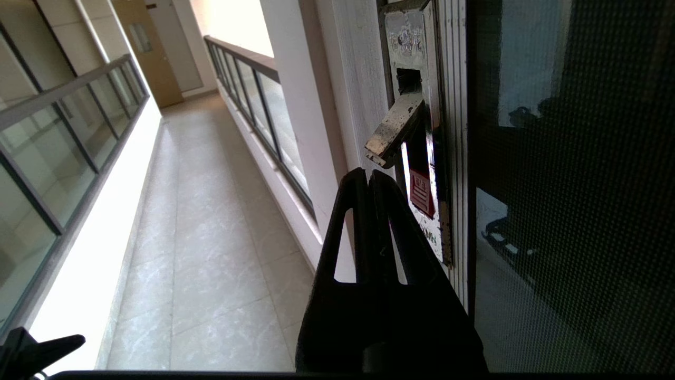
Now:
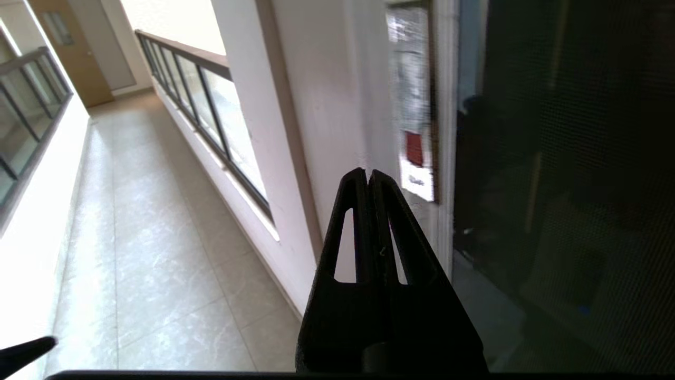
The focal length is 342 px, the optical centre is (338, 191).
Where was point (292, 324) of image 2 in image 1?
hidden
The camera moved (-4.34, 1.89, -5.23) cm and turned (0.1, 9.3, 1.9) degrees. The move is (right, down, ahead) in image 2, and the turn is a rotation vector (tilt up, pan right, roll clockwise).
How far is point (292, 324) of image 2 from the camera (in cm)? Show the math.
Same point in image 1: hidden, so can't triangulate
Depth ≈ 165.3 cm
